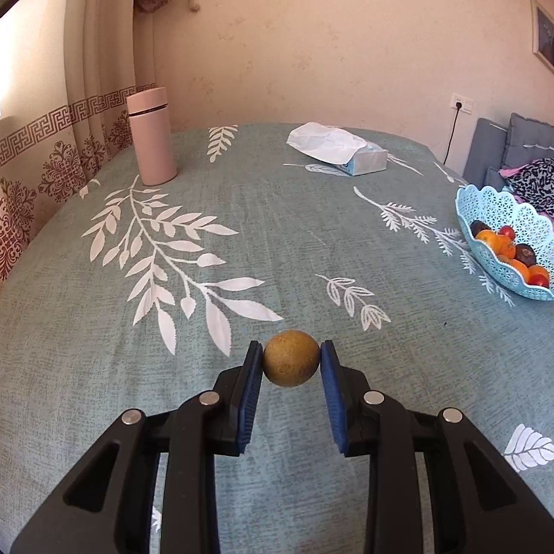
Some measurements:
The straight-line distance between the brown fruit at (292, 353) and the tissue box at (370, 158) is thirty-nine centimetres.
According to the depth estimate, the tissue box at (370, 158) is thirty-nine centimetres from the camera.
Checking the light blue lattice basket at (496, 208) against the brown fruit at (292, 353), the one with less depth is the brown fruit.
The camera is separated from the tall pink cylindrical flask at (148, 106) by twenty-eight centimetres.
